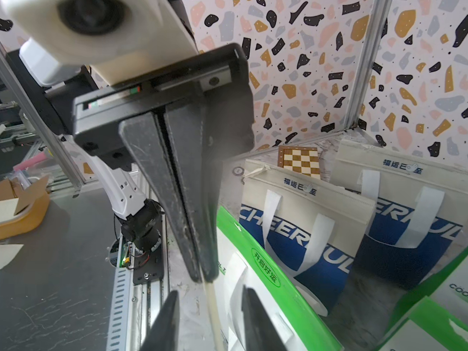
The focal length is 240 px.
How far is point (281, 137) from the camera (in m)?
0.911
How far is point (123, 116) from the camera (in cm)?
11.6
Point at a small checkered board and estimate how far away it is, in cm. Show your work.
Position in the image: (299, 158)
Edge pixels: (278, 161), (319, 162)
Apparent span = √((319 - 278)² + (162 - 161)²) = 41 px
Physical span ≈ 12.0 cm
Distance = focal length · physical span / apparent span = 240 · 12.0 / 41 = 70.2 cm
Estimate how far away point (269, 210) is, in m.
0.415
